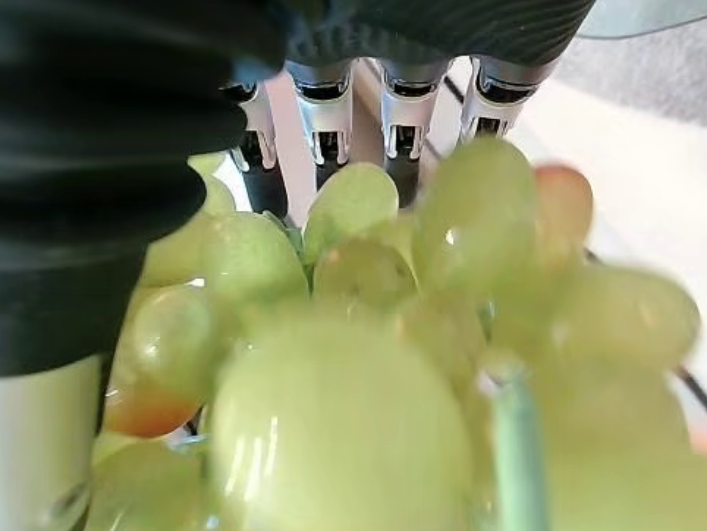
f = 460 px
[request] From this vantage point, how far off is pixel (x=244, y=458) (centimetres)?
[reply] Approximately 6.0 centimeters
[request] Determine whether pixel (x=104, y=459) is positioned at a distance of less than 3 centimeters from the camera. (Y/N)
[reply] N
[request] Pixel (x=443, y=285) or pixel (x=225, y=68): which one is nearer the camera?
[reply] Pixel (x=225, y=68)
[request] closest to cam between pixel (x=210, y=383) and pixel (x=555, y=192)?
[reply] Pixel (x=210, y=383)
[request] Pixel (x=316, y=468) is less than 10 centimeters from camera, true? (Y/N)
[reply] Y
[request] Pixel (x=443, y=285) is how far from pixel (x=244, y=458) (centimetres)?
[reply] Approximately 4.3 centimeters
